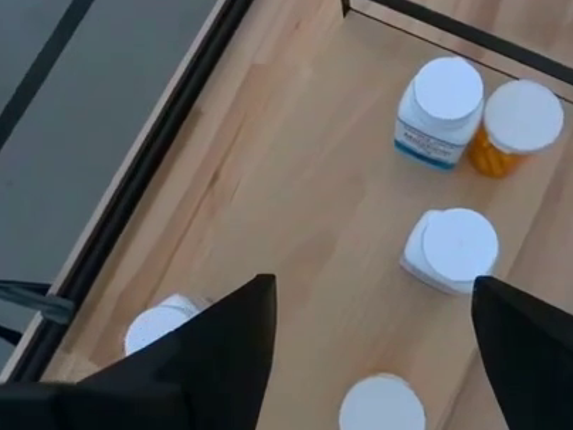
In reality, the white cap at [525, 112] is 0.046m wide.
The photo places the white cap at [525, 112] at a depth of 0.269m.
